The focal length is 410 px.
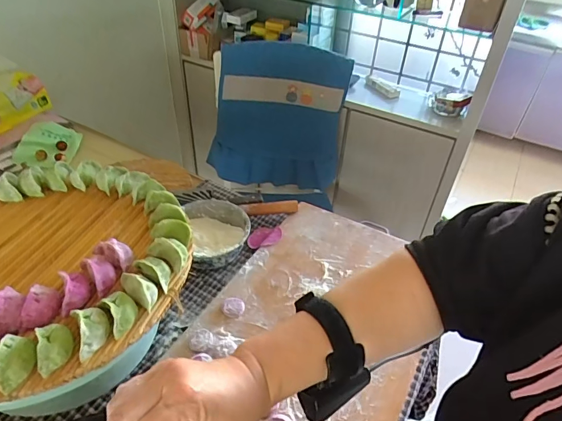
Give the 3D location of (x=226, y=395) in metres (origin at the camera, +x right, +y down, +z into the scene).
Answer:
(-0.040, 0.137, 0.301)

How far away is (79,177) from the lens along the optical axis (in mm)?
684

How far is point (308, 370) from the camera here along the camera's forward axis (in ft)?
1.119

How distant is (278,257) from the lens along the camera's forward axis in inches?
31.51

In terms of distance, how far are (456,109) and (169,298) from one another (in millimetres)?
1046

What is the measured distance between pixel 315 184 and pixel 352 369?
3.732 feet

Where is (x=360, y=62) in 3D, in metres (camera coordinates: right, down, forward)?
(0.270, -0.505, 1.383)

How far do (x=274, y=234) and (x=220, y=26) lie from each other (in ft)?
3.550

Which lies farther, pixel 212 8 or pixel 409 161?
pixel 212 8

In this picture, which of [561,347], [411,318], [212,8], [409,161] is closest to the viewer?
[561,347]

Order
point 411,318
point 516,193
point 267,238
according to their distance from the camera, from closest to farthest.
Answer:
1. point 411,318
2. point 267,238
3. point 516,193

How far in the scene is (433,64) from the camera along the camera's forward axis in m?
1.286

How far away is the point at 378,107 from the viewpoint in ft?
4.291

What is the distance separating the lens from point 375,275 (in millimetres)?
385

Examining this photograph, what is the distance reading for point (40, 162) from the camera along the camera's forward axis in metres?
1.029

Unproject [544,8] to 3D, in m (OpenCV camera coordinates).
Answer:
(1.355, -1.037, 2.078)

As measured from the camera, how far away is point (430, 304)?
0.371m

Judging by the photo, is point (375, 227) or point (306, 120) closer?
point (375, 227)

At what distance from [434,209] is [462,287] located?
1074 mm

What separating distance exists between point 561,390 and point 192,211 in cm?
71.7

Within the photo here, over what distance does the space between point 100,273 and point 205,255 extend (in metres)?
0.242

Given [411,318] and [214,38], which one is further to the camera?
[214,38]

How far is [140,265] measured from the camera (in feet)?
1.786
